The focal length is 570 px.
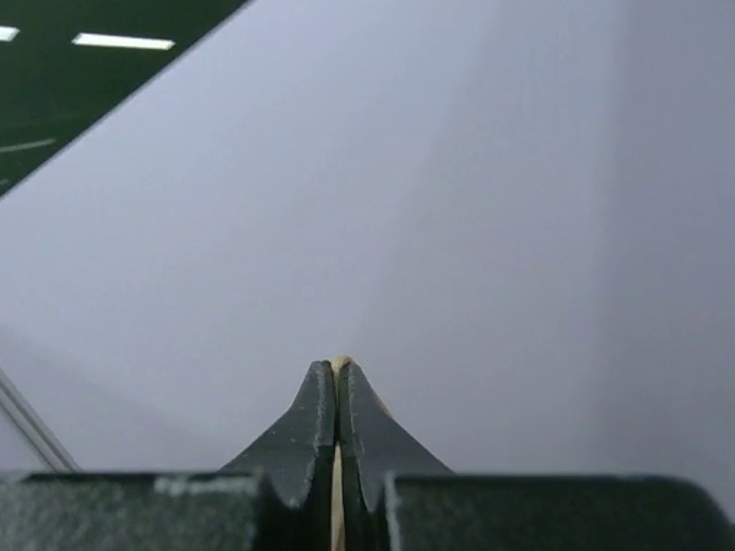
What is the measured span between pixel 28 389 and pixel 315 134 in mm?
692

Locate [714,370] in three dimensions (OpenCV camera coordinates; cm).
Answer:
(44.3, 12.2, 72.7)

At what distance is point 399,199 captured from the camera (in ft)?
2.374

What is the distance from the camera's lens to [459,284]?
0.749 metres

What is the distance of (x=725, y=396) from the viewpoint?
737 mm

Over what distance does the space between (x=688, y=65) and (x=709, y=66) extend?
0.84 inches

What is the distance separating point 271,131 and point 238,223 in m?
0.135

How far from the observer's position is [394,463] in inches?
3.21

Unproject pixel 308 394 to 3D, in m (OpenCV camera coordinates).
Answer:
(-0.013, 0.025, 0.118)

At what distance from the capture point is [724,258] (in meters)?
0.680

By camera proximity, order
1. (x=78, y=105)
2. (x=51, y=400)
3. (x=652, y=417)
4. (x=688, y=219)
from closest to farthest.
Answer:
(x=688, y=219), (x=652, y=417), (x=51, y=400), (x=78, y=105)

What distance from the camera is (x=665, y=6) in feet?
1.997

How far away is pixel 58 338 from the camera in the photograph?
0.897 meters

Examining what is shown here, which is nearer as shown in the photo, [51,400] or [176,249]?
[176,249]

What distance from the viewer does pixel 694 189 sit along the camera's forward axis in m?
0.661

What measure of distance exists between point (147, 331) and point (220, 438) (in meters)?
0.213

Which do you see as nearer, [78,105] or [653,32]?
[653,32]

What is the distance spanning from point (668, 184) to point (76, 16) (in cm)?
199.6

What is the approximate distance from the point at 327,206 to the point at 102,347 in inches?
17.77

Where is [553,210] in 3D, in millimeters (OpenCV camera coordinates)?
(224, -78, 696)

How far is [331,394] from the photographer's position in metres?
0.118

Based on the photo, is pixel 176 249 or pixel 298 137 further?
pixel 176 249

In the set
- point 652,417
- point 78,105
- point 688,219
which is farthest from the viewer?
point 78,105
